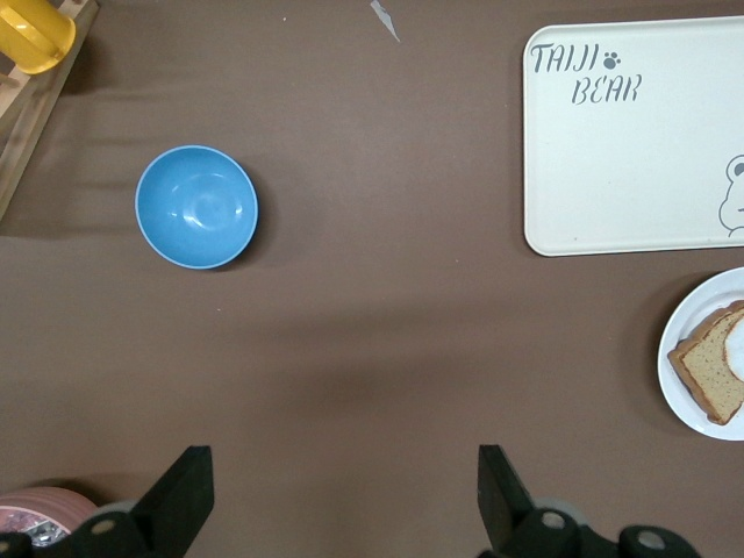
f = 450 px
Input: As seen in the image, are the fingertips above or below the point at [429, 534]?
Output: Above
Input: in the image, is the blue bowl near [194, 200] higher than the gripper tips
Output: Yes
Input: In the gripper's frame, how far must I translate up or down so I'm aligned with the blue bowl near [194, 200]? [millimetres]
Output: Up by 128 millimetres
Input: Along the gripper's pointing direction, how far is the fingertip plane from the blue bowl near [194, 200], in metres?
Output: 0.38 metres
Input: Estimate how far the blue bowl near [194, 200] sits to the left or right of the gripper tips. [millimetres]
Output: Left by 203 millimetres
